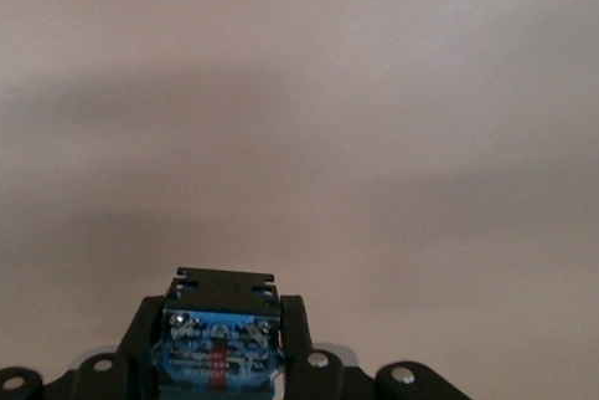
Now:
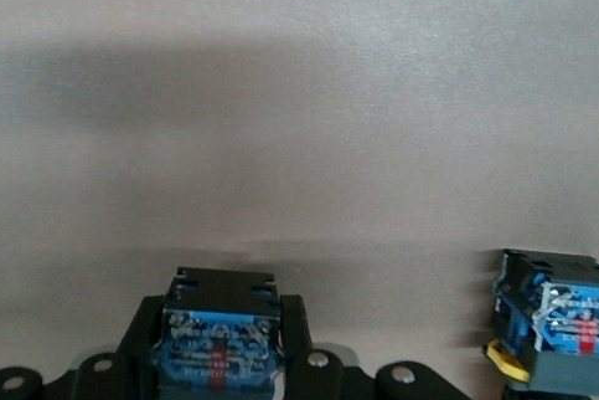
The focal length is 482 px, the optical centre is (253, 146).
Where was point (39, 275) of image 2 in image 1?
[451, 162]
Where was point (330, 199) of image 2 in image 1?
out of view
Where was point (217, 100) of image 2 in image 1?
[584, 29]
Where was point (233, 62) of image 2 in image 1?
[596, 3]
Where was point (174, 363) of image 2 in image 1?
moved
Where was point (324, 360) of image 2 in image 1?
on the gripper
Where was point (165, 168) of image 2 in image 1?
[545, 79]
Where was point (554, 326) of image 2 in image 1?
out of view
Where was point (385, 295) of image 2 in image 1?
out of view
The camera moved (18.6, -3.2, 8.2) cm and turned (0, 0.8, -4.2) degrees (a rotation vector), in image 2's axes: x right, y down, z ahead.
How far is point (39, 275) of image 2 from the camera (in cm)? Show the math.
Match in image 1: (451, 162)
Lens distortion: small
Without the rotation = (451, 162) rotated by (0, -0.8, 4.2) degrees = (441, 176)
Parallax in x = 441 - 39 = 402 px
Pixels from centre = 441 - 253 = 188 px
Depth = (focal length * move right - pixels from centre * move ahead) / parallax = (482 * 18.6 - 188 * 8.2) / 402 = (8965.2 - 1541.6) / 402 = 7423.6 / 402 = 18.5 cm
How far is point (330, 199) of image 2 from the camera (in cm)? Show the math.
Match in image 1: out of view, so can't triangulate
Estimated depth ≈ 17.3 cm
